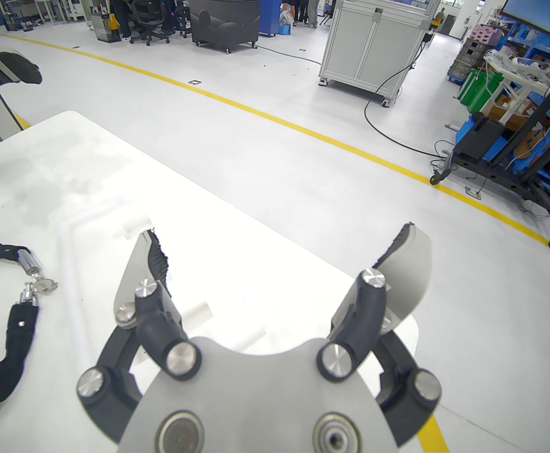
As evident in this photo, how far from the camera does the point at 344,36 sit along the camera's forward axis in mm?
2071

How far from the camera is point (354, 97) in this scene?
8.343ft

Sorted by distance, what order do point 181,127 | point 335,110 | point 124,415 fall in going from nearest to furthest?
point 124,415, point 181,127, point 335,110

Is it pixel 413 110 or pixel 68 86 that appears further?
pixel 413 110

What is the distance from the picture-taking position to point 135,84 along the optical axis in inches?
82.72

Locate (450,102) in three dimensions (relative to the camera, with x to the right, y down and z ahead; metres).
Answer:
(2.928, -1.892, 2.973)

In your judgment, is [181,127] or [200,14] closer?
[181,127]

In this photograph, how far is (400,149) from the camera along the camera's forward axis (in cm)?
188.9

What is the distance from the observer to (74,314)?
9.47 inches

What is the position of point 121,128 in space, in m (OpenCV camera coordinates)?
(-1.152, -0.739, 1.579)

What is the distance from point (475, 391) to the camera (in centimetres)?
73.9

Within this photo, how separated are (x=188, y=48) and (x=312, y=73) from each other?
6.489ft

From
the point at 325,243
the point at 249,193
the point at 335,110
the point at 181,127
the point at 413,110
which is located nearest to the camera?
the point at 325,243

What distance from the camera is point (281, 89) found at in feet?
7.884

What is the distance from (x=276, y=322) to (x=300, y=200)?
42.37 inches

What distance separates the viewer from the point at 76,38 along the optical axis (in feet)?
10.137

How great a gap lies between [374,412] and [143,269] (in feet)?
0.321

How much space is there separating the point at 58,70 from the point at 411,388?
382.6cm

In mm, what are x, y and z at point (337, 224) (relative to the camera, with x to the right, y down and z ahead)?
(427, 22, 1227)

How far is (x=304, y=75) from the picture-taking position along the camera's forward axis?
2821 mm

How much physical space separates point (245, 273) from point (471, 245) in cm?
165.8

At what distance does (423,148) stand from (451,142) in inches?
21.91

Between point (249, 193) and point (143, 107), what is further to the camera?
point (143, 107)
